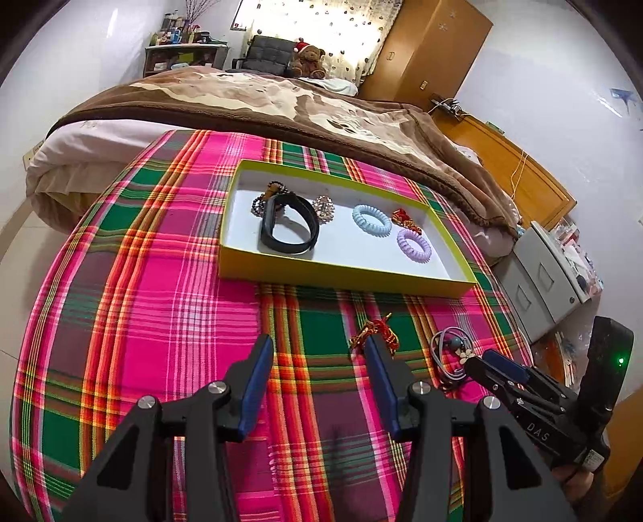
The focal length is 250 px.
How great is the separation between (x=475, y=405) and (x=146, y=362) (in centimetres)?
17.6

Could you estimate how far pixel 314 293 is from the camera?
20.4cm

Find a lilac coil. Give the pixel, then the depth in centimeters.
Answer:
(414,245), 30.7 centimeters

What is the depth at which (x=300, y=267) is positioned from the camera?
18.3 centimetres

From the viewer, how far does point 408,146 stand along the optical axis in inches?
39.79

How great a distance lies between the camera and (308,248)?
22.3cm

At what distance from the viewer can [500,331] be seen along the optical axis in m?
0.267

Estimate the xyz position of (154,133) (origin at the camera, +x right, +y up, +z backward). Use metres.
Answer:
(-0.341, 0.300, -0.370)

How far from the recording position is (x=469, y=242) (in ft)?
1.278

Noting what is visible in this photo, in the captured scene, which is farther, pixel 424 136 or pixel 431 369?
pixel 424 136

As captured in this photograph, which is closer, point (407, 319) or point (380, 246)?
point (407, 319)

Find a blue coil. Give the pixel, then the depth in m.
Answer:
(372, 220), 0.307 m

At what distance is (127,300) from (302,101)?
1.188 metres

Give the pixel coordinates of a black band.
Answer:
[289,225]

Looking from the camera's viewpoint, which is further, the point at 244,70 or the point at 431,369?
the point at 244,70

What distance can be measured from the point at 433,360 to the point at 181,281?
224 mm

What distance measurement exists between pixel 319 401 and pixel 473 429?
0.352 feet

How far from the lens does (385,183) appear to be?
0.409 meters

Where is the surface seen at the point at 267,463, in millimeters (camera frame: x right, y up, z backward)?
(-29, -109, -112)

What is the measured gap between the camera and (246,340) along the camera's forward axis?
15.9 cm
